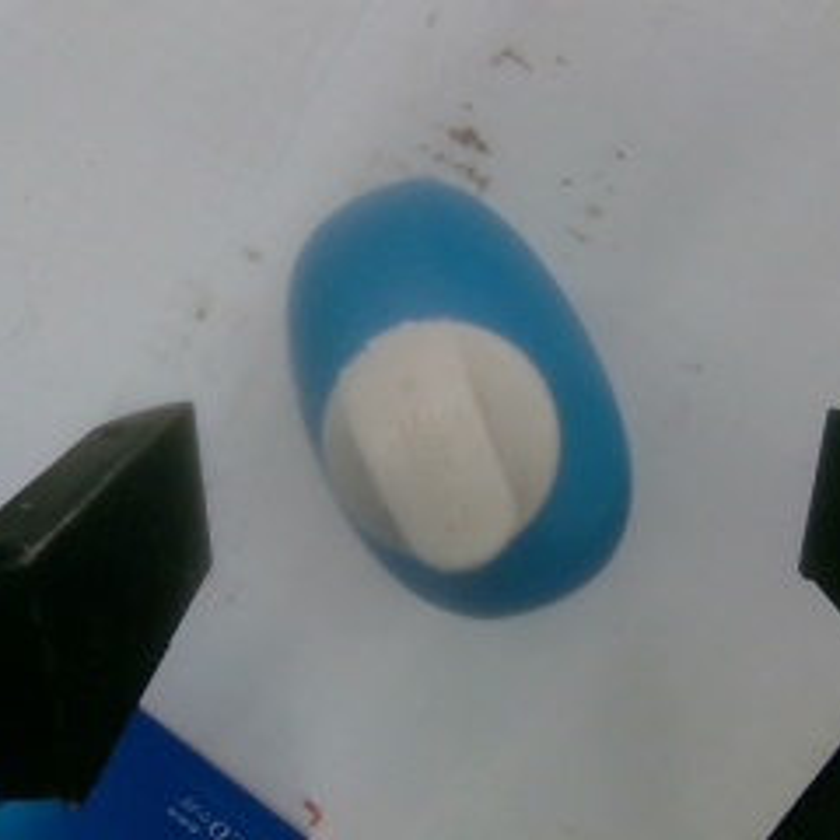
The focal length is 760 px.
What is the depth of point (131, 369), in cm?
31.0
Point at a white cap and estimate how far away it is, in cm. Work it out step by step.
Location: (442, 421)
Edge pixels: (357, 356), (526, 524)
Span in the image = √((526 − 357)² + (524 − 356)²) = 238 px
True span ≈ 3.3 cm
Depth = focal length × true span / span in the image = 760 × 3.3 / 238 = 10.5 cm
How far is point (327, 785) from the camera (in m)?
0.306
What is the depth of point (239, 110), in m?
0.298
